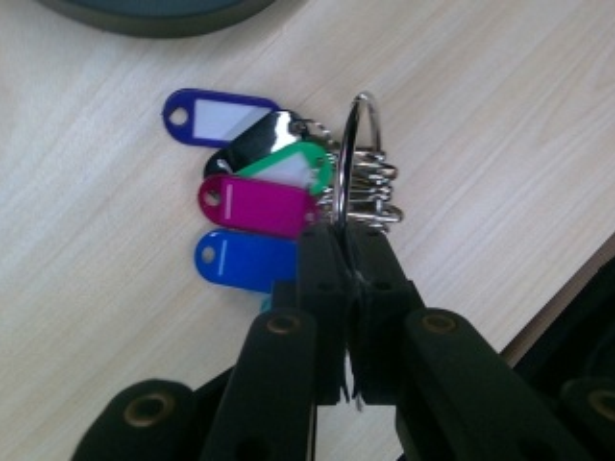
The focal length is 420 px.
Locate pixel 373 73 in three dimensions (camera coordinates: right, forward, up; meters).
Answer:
(0.028, 0.177, 0.066)

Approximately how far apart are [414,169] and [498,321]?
0.096 meters

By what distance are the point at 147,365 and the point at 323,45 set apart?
0.154 metres

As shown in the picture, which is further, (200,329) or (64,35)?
(200,329)

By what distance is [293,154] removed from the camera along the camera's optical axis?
162 millimetres

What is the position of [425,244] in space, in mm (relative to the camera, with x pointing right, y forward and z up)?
(56, 200, -7)

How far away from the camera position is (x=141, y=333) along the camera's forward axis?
17.4 cm

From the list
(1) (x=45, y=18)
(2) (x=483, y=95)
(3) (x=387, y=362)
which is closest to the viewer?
(3) (x=387, y=362)

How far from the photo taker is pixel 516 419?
0.051 meters

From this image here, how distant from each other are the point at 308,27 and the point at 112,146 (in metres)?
0.090

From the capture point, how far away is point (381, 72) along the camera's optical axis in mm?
178

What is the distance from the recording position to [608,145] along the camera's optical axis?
215mm

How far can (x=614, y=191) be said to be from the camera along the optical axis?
0.222m

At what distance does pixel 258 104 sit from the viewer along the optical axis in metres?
0.164

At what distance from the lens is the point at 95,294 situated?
0.166 m

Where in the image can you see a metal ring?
(344,164)

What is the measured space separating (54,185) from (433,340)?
0.488 feet

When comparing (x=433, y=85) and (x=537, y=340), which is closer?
(x=433, y=85)
